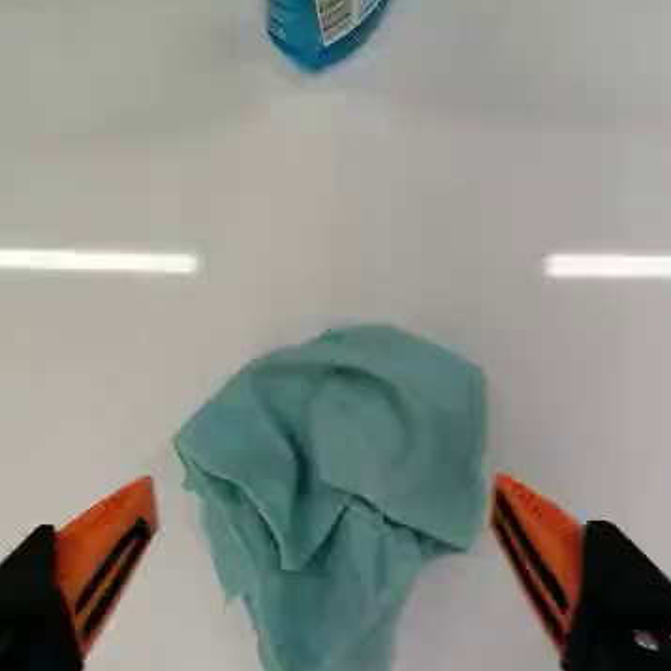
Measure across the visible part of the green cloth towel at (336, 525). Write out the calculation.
Actual span: about 18.3 cm
Edges: (216, 571), (480, 471)
Span in pixels = sqrt((480 - 216)^2 + (571 - 471)^2) = 282 px
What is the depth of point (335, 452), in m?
0.262
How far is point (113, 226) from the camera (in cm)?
35.2
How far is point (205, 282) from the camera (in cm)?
33.7
